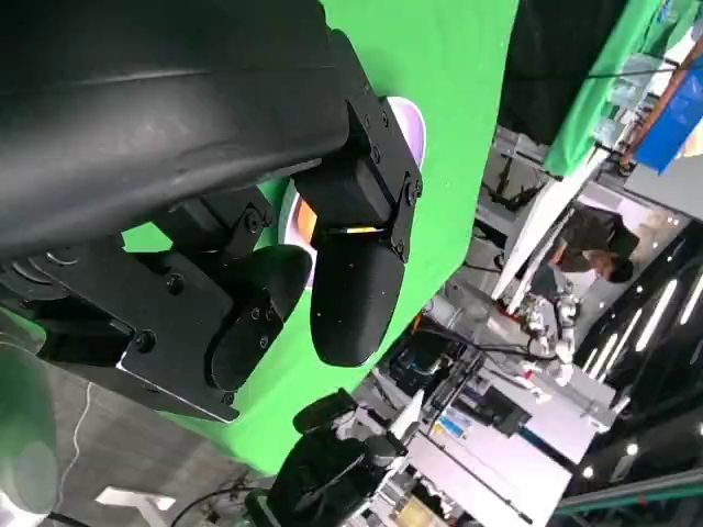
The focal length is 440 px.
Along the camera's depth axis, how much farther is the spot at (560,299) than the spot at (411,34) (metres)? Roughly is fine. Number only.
2.05
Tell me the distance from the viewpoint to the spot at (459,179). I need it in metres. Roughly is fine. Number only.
0.70
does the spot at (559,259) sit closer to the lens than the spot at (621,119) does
Nope.
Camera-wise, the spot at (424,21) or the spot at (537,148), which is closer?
spot at (424,21)
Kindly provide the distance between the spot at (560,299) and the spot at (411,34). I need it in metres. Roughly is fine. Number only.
2.36
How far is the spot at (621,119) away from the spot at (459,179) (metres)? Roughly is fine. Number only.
0.49
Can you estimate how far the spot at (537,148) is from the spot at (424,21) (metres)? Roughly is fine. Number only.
0.75
